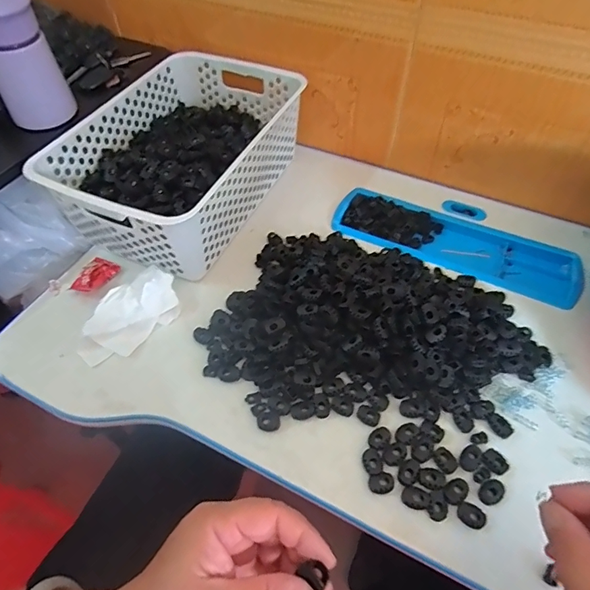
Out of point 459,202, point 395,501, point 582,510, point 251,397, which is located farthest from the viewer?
point 459,202

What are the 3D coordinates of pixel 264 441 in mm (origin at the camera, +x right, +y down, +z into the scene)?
(-28, 133, 388)

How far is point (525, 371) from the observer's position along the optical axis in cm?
42.3

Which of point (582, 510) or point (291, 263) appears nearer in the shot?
point (582, 510)

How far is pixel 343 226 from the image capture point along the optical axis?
553mm

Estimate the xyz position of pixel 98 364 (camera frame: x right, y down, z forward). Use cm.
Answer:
(-20.3, 7.1, 44.2)

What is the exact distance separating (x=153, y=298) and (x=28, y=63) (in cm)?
30.2

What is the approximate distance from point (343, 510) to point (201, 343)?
0.686 ft

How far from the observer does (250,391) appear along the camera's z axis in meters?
0.41

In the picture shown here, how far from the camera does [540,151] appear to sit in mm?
512

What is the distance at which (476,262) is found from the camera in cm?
53.6

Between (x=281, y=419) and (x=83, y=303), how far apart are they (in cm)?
26.4

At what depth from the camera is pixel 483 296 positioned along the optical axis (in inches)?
18.78

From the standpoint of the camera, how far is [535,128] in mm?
501

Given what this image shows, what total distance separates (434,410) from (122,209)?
0.35 meters

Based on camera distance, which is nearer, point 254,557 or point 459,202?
point 254,557

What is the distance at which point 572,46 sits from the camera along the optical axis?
0.44m

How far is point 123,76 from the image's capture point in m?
0.59

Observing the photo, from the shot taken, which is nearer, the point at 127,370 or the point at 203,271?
the point at 127,370

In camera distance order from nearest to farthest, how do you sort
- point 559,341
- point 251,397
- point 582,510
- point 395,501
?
point 582,510 → point 395,501 → point 251,397 → point 559,341

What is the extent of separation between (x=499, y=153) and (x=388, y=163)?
148 mm

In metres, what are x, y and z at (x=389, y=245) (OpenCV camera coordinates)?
(0.117, -0.061, 0.527)

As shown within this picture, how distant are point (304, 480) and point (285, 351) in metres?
0.12
